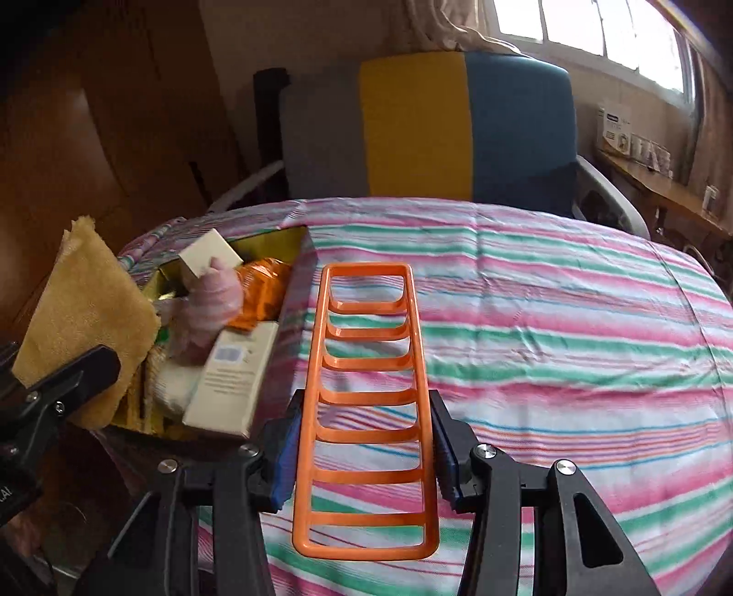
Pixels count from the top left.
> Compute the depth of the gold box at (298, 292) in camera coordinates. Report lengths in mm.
269 mm
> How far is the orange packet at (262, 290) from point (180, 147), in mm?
1338 mm
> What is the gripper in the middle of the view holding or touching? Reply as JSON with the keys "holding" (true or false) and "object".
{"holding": true, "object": "orange ladder-shaped plastic piece"}
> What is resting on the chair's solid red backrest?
The backrest isn't red; it's grey, yellow and blue.
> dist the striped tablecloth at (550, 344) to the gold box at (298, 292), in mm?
247 mm
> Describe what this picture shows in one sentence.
A black gripper holds an orange ladder-like plastic piece over a table with a striped cloth, with an open box of assorted items on the left and a chair and window behind.
